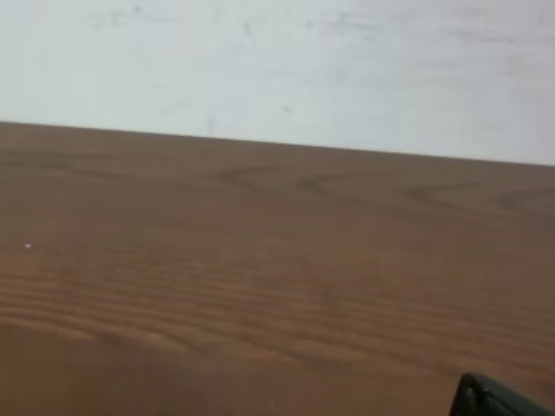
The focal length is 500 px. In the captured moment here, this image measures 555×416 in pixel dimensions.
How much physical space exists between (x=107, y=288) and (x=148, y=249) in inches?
2.28

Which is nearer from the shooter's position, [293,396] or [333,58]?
[293,396]

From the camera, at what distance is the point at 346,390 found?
30.7 cm

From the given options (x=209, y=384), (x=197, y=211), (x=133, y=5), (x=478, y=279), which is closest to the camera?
(x=209, y=384)

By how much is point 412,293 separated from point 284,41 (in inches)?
12.24

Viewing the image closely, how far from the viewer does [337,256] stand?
429mm

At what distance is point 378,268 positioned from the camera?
1.382 ft

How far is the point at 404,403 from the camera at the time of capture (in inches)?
12.00

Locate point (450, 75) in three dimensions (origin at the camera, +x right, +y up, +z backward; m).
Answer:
(0.187, 0.146, -0.581)

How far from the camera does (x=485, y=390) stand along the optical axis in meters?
0.089

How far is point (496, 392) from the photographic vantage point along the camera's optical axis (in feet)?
0.285

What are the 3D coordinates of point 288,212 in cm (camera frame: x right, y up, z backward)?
(0.9, -0.5, -48.3)

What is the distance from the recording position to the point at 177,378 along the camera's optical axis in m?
0.295

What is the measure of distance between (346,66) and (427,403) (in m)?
0.383

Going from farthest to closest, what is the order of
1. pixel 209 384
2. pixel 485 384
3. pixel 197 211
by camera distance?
pixel 197 211
pixel 209 384
pixel 485 384

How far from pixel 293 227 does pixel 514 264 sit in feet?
0.620

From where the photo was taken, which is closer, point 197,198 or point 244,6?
point 197,198

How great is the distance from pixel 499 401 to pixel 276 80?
0.527m

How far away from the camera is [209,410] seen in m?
0.279

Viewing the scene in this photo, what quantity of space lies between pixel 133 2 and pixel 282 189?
26.5cm

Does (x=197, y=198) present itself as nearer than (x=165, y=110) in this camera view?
Yes

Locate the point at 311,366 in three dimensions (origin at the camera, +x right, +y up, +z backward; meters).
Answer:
(0.021, -0.102, -0.320)

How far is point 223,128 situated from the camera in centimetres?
61.0
